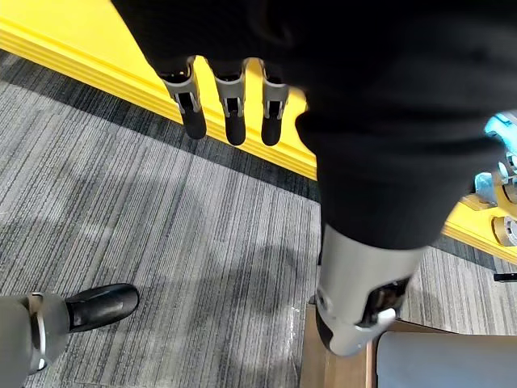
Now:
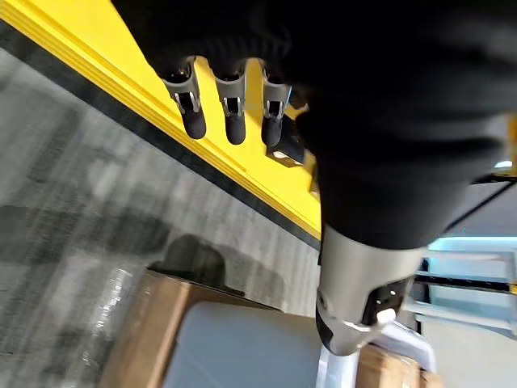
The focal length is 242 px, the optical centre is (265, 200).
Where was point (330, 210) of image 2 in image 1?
on the gripper
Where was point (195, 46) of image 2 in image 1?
on the gripper
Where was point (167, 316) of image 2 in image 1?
hidden
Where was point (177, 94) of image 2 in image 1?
on the gripper
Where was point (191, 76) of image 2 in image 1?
on the gripper
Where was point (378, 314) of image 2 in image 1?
on the gripper
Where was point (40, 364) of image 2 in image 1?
out of view
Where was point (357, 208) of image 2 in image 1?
on the gripper
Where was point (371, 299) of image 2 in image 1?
on the gripper
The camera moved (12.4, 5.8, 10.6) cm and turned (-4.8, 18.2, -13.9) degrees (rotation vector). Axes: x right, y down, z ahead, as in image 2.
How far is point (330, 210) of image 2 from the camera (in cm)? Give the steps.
In image 1: it moves with the camera, so can't triangulate
Depth ≈ 7.5 cm
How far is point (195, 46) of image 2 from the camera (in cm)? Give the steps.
In image 1: it moves with the camera, so can't triangulate
Depth ≈ 6.5 cm
